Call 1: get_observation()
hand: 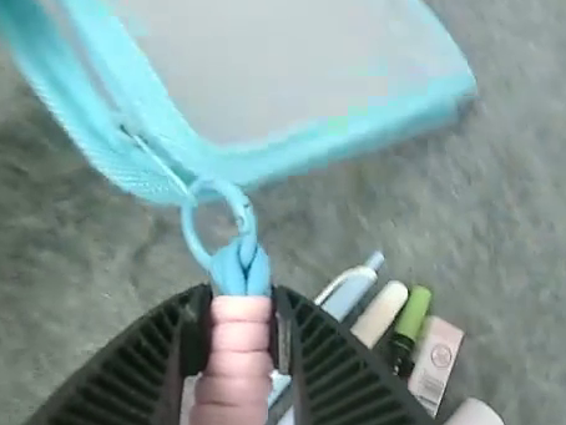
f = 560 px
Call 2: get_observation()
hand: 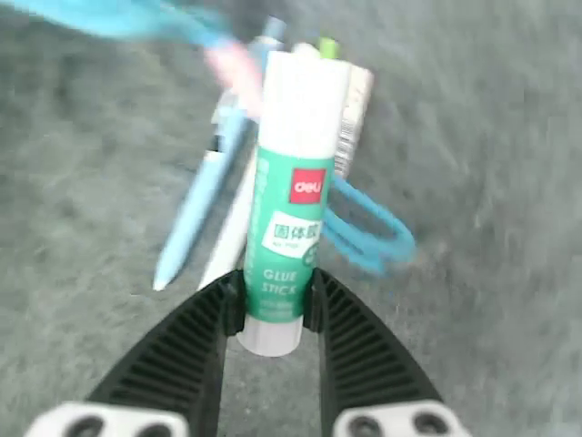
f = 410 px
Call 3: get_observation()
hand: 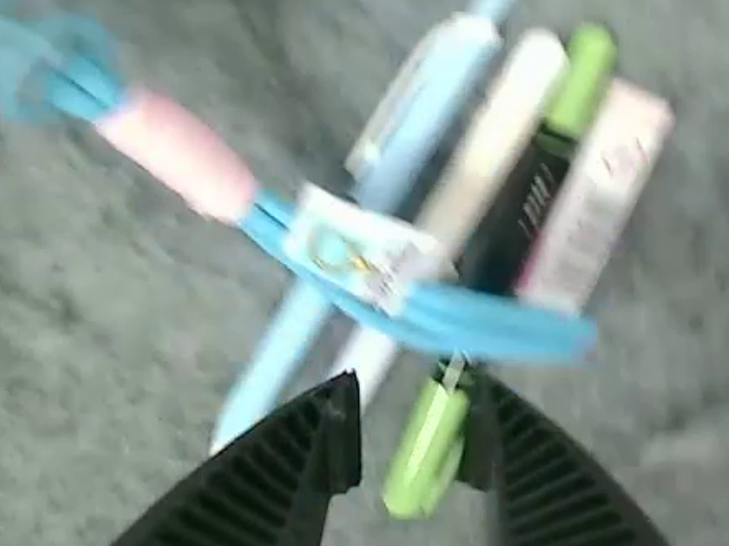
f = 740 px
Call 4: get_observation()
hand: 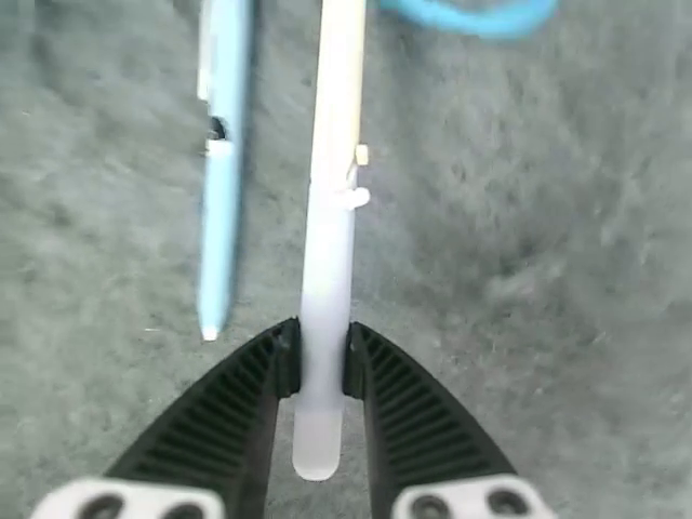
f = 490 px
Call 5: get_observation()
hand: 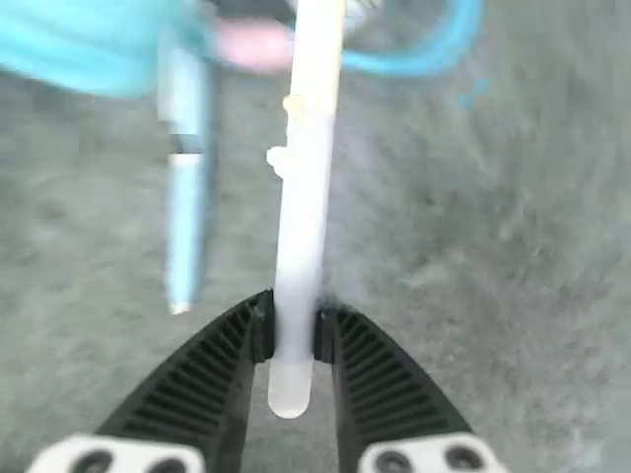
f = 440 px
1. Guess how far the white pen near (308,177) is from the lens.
That's 117 mm.
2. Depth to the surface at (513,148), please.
215 mm, roughly.
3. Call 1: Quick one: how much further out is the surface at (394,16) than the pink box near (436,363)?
It's 68 mm farther away.
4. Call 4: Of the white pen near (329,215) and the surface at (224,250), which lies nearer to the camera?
The white pen near (329,215), it seems.
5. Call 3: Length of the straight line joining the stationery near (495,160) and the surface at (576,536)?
Just about 116 mm.
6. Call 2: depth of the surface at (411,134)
About 219 mm from the camera.
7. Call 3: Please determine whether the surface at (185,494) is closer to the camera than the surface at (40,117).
Yep
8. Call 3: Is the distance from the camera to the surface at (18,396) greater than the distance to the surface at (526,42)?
Yep
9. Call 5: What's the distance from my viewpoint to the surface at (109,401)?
The camera is 218 mm from the surface at (109,401).
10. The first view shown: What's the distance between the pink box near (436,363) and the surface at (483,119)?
About 139 mm apart.
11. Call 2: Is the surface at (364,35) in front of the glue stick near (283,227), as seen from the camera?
Nope
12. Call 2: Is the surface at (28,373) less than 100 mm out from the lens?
Nope
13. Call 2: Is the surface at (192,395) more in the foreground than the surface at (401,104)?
Yep
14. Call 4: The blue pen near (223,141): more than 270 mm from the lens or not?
Nope
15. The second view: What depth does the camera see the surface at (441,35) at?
Around 217 mm.
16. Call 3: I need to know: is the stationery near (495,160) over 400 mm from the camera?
Nope
